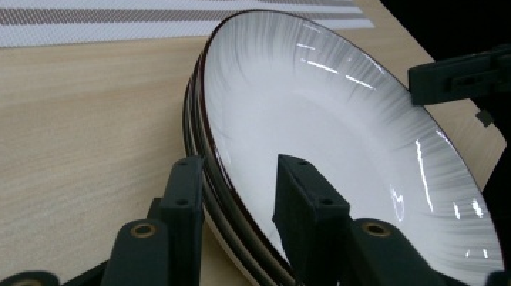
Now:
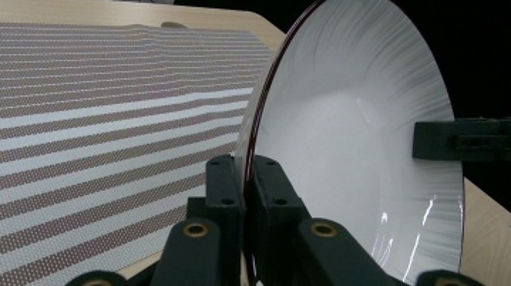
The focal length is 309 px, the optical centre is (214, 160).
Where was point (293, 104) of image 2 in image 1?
out of view
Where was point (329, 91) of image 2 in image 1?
out of view
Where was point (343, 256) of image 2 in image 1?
on the gripper
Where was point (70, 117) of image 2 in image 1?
out of view
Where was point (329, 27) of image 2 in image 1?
out of view
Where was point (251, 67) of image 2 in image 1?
out of view
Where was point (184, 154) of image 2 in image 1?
out of view
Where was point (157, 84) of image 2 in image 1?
out of view
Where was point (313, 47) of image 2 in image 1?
out of view
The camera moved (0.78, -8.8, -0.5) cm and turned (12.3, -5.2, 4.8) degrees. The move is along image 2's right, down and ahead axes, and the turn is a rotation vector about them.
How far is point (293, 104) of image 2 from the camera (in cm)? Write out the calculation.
Same point in image 1: out of view, so can't triangulate
Depth by eye ≈ 15.3 cm
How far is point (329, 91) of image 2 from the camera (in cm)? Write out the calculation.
Same point in image 1: out of view, so can't triangulate
Depth by eye ≈ 16.7 cm
